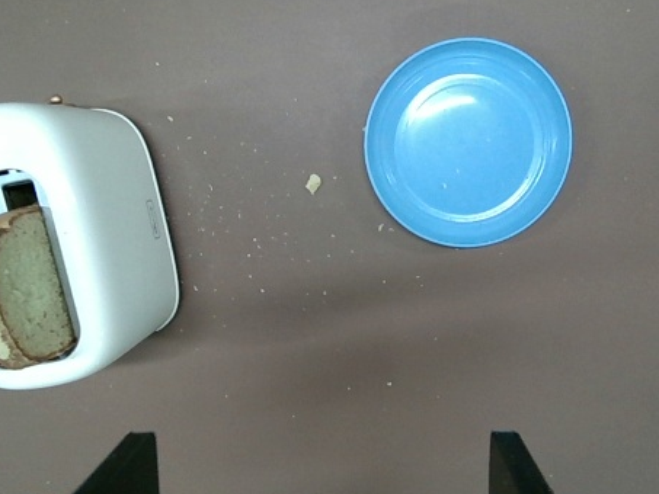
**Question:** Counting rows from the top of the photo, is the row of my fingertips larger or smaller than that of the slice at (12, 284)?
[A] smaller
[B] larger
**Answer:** B

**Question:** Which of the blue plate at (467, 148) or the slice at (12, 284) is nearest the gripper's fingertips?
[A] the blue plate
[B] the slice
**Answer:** B

